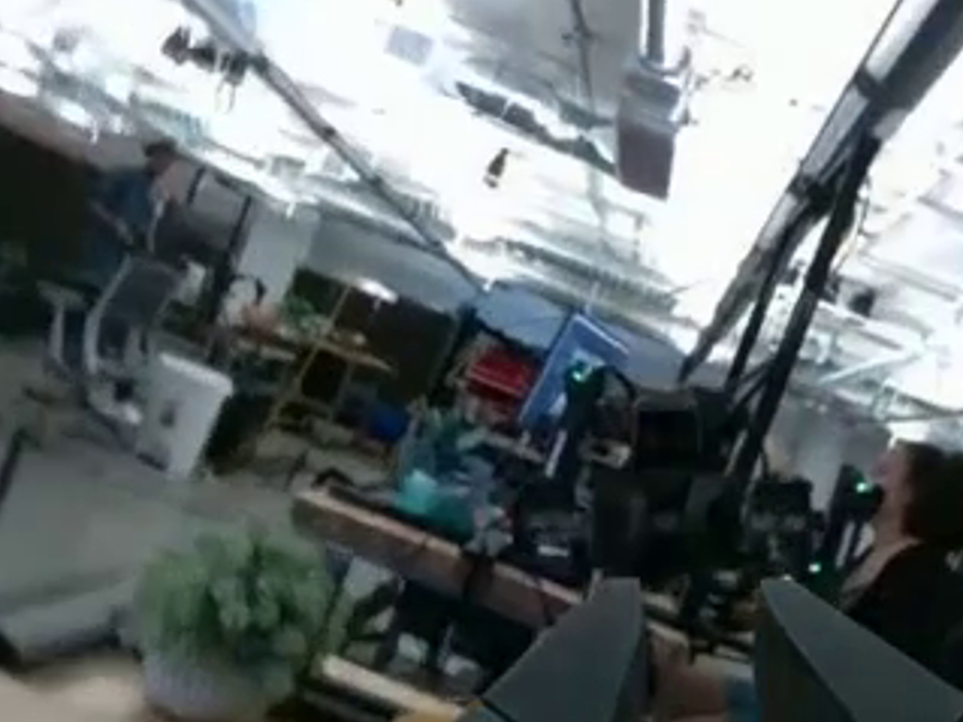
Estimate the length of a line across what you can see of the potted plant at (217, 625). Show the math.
Real span ≈ 12.7 cm
Edges: (131, 625), (327, 625)
Apparent span = 327 - 131 = 196 px
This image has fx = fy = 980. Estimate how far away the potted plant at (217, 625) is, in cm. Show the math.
Distance from the camera = focal length · real span / apparent span = 980 · 12.7 / 196 = 63.5 cm
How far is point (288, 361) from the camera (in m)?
5.169
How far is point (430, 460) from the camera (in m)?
2.248
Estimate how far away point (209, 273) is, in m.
5.183
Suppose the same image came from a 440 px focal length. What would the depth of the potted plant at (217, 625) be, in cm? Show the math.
Distance from the camera = focal length · real span / apparent span = 440 · 12.7 / 196 = 28.5 cm
